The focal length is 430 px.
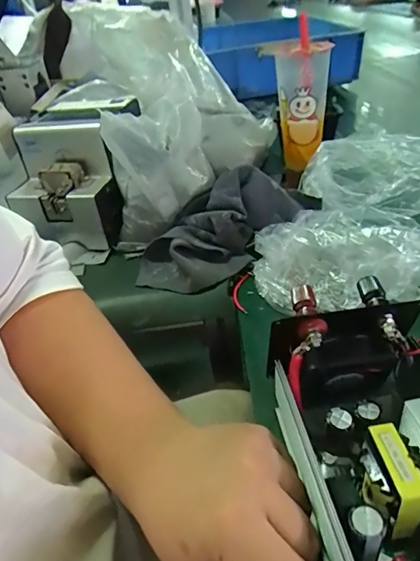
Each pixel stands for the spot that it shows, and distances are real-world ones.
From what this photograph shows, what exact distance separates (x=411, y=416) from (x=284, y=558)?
0.376 ft

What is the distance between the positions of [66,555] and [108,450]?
0.195 ft

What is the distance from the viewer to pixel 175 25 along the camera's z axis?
2.397ft

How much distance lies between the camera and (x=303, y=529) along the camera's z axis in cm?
20.9

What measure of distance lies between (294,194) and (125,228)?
0.22 m

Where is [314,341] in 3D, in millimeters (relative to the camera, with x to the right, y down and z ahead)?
(66, 38, 271)

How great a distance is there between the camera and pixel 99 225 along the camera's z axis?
1.747 ft

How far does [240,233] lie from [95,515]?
0.34m

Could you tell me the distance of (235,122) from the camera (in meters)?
0.71

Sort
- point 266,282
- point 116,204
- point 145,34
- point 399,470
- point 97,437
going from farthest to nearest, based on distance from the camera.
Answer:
point 145,34 > point 116,204 > point 266,282 > point 97,437 > point 399,470

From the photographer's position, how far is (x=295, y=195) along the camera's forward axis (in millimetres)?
556

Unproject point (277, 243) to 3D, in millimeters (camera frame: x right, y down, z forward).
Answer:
(69, -38, 441)

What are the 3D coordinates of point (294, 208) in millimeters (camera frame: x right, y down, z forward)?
(107, -90, 543)

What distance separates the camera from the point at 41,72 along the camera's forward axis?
2.491 feet

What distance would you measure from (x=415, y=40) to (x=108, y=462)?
6.883 ft

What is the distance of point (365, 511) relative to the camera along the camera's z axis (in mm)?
212

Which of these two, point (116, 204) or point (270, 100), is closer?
point (116, 204)

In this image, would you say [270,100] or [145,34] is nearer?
[145,34]

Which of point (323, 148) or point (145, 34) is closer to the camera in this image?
point (323, 148)

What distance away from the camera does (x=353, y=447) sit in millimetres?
288

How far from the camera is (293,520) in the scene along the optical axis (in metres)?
0.21

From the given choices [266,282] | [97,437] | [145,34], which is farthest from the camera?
[145,34]

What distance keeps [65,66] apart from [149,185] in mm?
1216
